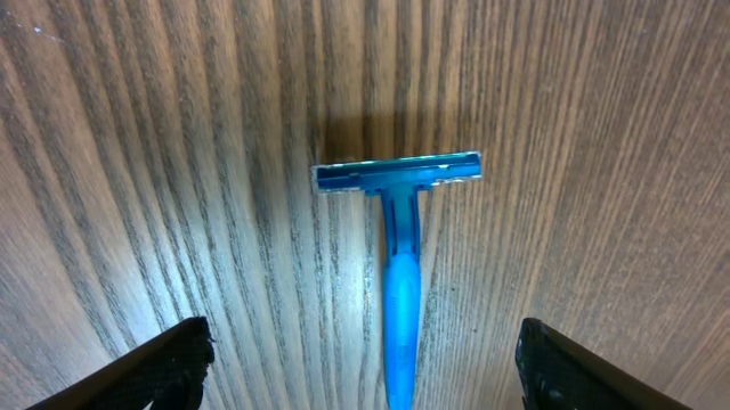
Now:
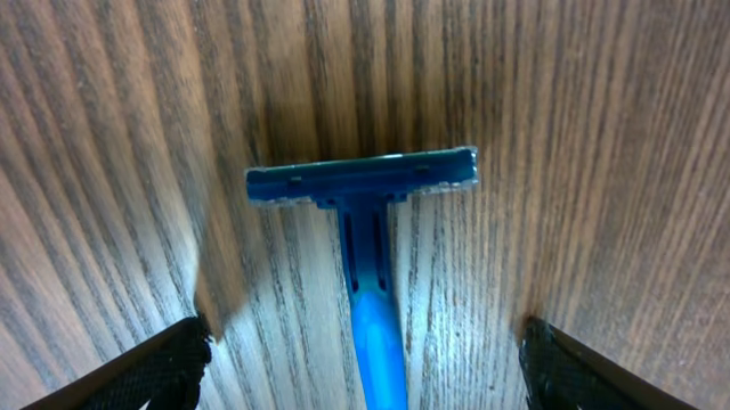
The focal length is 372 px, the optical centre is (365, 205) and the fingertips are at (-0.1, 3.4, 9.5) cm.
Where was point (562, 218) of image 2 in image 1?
[533, 200]
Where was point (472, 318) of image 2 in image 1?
[465, 276]
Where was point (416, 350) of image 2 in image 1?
[420, 303]
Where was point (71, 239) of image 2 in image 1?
[150, 221]
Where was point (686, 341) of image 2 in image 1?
[612, 288]
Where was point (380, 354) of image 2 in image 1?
[406, 300]
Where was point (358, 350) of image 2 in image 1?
[387, 299]
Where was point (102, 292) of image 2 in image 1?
[169, 264]
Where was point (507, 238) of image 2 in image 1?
[493, 216]
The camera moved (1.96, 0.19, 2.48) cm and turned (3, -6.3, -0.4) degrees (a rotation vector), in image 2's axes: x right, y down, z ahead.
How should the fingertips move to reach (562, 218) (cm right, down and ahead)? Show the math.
In image 1: (533, 200)
Lens distortion: small
Corrected for the turn = (533, 200) rotated by (-3, 6.3, 0.4) degrees = (585, 221)
Parallax in x = 585 - 562 = 23 px
Pixels from centre = 585 - 365 = 220 px
Depth = (focal length * move right - pixels from centre * move ahead) / parallax = (372 * 1.96 - 220 * 2.48) / 23 = (729.12 - 545.6) / 23 = 183.52 / 23 = 8.0 cm
Right of the camera = (x - centre x) * depth / focal length = (562 - 365) * 8.0 / 372 = 4.2 cm
Down from the camera = (y - centre y) * depth / focal length = (218 - 205) * 8.0 / 372 = 0.3 cm
From the fingertips = (right, down, depth) - fingertips = (4.2, 0.3, 8.0) - (-0.1, 3.4, 9.5) = (4.3, -3.1, -1.5) cm
Between the fingers? no
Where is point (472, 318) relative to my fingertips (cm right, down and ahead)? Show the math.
In image 1: (465, 276)
Lens distortion: small
Corrected for the turn = (465, 276) rotated by (-3, 6.3, 0.4) degrees = (511, 300)
Parallax in x = 511 - 472 = 39 px
Pixels from centre = 511 - 365 = 146 px
Depth = (focal length * move right - pixels from centre * move ahead) / parallax = (372 * 1.96 - 146 * 2.48) / 39 = (729.12 - 362.08) / 39 = 367.04 / 39 = 9.4 cm
Right of the camera = (x - centre x) * depth / focal length = (472 - 365) * 9.4 / 372 = 2.7 cm
Down from the camera = (y - centre y) * depth / focal length = (318 - 205) * 9.4 / 372 = 2.9 cm
From the fingertips = (right, down, depth) - fingertips = (2.7, 2.9, 9.4) - (-0.1, 3.4, 9.5) = (2.8, -0.5, -0.1) cm
Between the fingers? maybe
